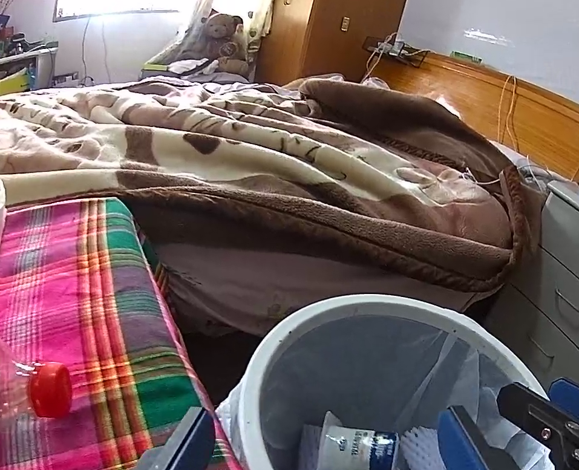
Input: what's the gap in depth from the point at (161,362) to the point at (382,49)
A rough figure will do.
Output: 1507 mm
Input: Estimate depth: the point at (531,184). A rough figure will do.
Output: 827 mm
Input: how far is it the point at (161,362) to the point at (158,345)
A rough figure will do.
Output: 14 mm
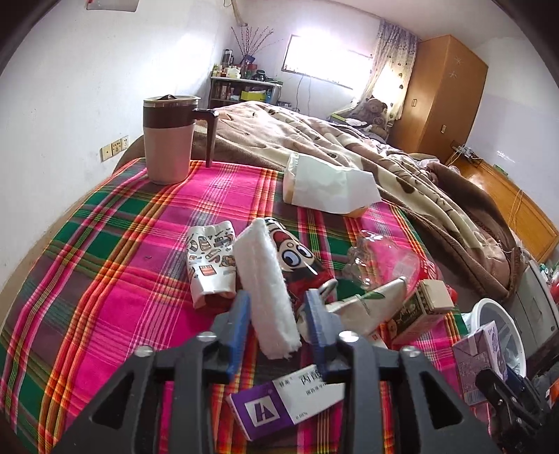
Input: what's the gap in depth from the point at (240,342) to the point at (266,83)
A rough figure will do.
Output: 1693 mm
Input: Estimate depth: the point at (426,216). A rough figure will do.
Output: 587 mm
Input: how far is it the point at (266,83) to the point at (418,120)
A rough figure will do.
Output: 1592 mm
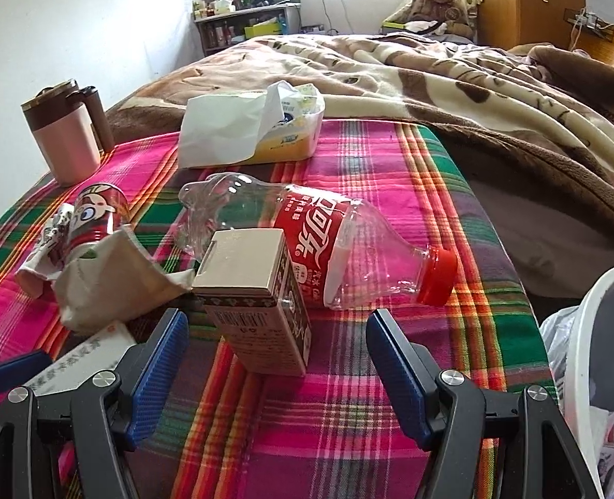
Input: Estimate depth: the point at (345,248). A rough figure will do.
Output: 147 mm
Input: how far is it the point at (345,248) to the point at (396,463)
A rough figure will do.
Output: 104 mm
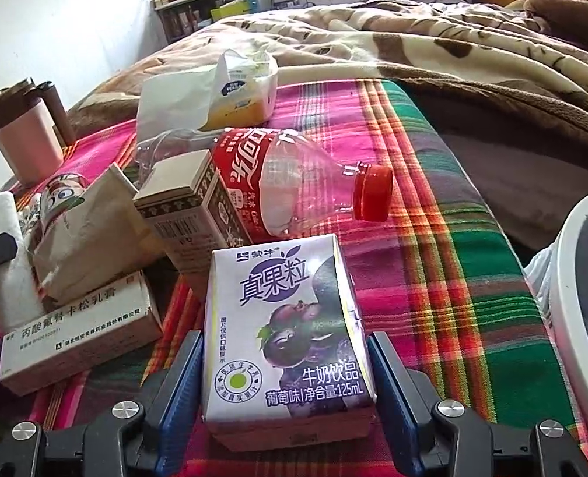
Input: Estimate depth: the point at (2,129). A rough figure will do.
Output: 324 mm
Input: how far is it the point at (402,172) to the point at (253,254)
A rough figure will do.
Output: 149 mm
